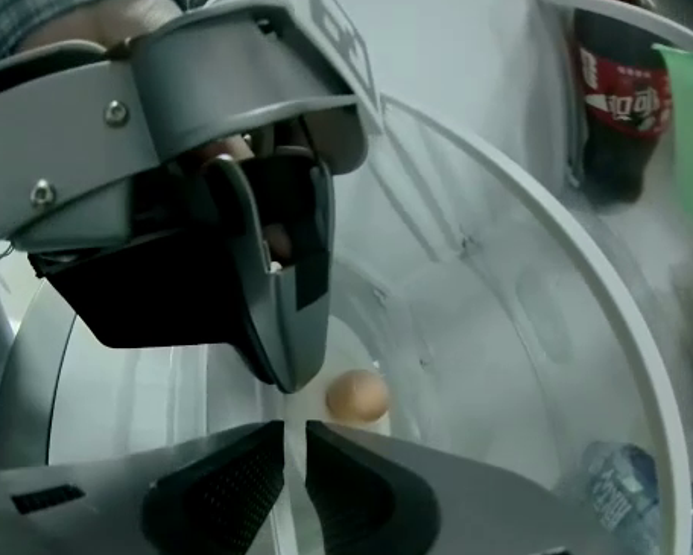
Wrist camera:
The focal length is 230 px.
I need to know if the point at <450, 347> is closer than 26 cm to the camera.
Nope.
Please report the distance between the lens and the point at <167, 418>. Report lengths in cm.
15.9 cm.
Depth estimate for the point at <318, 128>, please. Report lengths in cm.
Approximately 8.9 cm.
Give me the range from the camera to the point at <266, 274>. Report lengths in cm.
That's 8.3 cm.
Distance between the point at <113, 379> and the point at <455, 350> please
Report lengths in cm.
Roughly 42.7 cm in a straight line.
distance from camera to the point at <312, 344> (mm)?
It's about 111 mm away.
